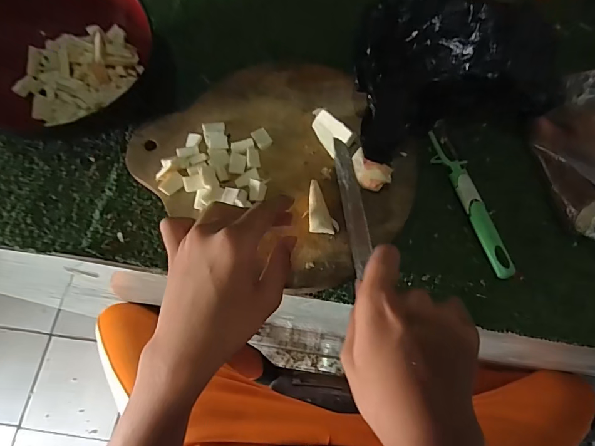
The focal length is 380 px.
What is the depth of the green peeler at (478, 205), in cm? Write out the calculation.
Opposite edges: (431, 131), (513, 276)
True size ~ 16.1 cm
Apparent size = sqrt((513 - 431)**2 + (276 - 131)**2) = 167 px
Depth = focal length * true size / apparent size = 380 * 16.1 / 167 = 36.6 cm
